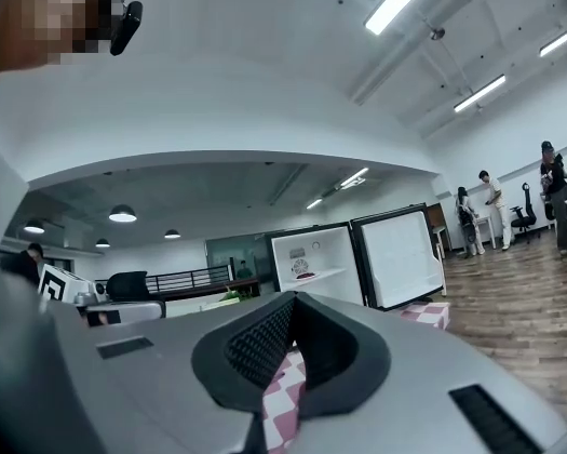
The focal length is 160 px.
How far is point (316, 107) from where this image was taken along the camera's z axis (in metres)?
1.943

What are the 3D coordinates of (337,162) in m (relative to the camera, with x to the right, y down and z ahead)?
(0.710, -0.852, 1.994)

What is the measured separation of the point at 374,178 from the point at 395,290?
16.095 feet

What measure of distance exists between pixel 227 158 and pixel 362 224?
143.0 cm

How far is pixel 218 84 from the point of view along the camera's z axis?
152.5 cm

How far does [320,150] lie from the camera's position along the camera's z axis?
178.7cm

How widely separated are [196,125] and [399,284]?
80.39 inches

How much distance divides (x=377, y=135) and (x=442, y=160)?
2.442 metres

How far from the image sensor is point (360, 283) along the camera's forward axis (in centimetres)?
70.3

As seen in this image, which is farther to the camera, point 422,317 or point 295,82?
point 295,82

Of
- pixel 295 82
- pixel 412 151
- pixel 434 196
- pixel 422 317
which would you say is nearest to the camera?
pixel 422 317

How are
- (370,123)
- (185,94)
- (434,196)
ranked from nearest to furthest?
(185,94), (370,123), (434,196)

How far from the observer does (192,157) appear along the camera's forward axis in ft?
4.588

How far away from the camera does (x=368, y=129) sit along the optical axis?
2.254 meters

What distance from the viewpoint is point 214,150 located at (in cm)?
139.3

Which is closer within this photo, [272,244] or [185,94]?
[272,244]

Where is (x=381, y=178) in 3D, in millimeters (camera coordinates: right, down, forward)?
(3135, -1521, 4557)

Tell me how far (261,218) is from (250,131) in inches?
151.46

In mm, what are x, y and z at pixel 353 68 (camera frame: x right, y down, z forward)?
(1048, -2462, 1752)

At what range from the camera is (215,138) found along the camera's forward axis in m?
1.416

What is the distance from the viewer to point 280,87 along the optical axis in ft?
5.914

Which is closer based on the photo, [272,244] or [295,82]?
[272,244]

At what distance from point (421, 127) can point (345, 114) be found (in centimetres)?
248.8
